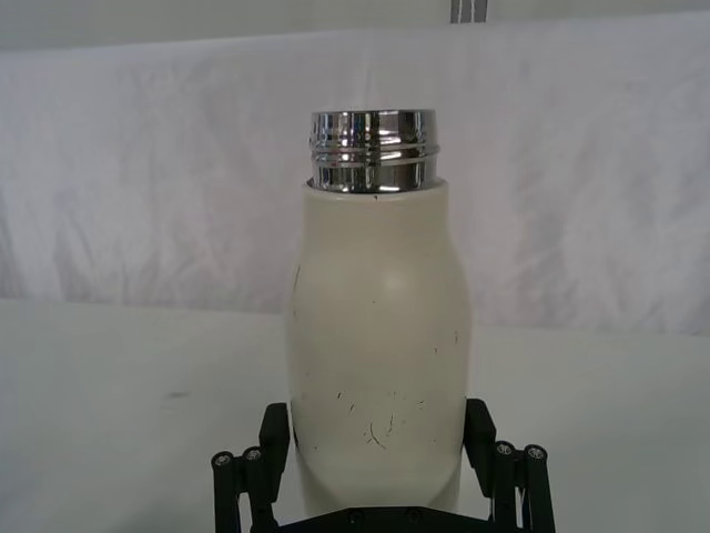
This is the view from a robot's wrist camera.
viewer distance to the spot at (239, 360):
0.42 m
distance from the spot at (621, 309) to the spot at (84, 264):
0.70 m
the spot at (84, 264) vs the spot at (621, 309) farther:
The spot at (84, 264)
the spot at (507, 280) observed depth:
0.51 m
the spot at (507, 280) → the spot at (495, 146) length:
0.15 m
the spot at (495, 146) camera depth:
0.46 m
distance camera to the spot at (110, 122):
0.53 m
